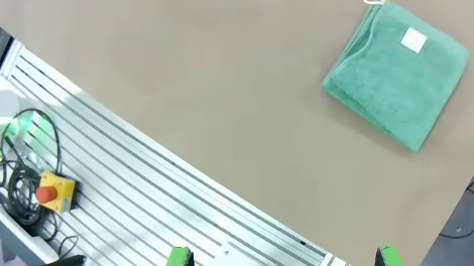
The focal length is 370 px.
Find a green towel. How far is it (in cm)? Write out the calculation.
Pixel: (398, 71)
Edges: (350, 42), (445, 102)
Size in pixels = sqrt((445 - 350)^2 + (102 - 42)^2) = 112 px
True size ≈ 16.7 cm
Distance from the camera = focal length * true size / size in pixels = 370 * 16.7 / 112 = 55.2 cm
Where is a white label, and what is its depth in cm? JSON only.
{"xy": [413, 40], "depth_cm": 51.1}
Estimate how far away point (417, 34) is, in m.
0.511
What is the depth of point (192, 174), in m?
0.713
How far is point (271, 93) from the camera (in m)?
0.559
